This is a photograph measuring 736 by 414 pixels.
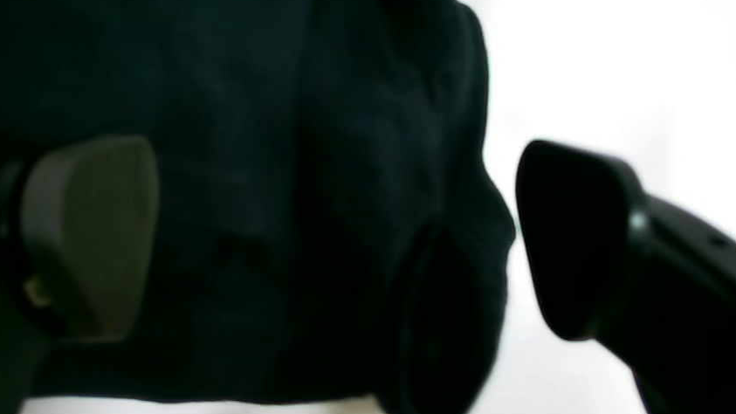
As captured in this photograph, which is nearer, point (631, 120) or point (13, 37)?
point (13, 37)

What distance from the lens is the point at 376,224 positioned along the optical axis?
0.374 ft

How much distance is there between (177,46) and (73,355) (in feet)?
0.26

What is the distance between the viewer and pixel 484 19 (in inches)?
6.84

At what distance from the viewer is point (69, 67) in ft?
0.34

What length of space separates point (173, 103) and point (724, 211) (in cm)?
19.9

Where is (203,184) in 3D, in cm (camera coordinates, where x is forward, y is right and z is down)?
(10.9, -3.8, -0.5)

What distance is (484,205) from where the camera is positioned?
0.12m

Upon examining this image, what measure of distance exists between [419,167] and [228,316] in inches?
2.35

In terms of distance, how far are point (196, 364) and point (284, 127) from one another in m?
0.06

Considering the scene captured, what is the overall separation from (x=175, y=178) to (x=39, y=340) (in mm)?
49

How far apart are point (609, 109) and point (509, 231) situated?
0.287 ft

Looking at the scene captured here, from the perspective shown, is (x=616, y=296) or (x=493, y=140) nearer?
(x=616, y=296)

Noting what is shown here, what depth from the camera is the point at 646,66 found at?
182mm

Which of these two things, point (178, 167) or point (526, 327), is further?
point (526, 327)

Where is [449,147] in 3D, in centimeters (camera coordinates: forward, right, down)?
(12.0, 2.0, -1.5)

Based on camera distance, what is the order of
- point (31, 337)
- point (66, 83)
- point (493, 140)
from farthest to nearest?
point (493, 140) > point (66, 83) > point (31, 337)

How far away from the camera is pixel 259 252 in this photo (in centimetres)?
11.5

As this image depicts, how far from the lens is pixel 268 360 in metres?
0.12

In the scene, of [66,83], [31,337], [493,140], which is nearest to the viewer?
[31,337]

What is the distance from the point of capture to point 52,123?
0.11m

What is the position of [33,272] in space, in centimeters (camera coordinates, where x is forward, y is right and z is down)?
(6.1, -4.5, 0.9)

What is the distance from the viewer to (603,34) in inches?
7.05
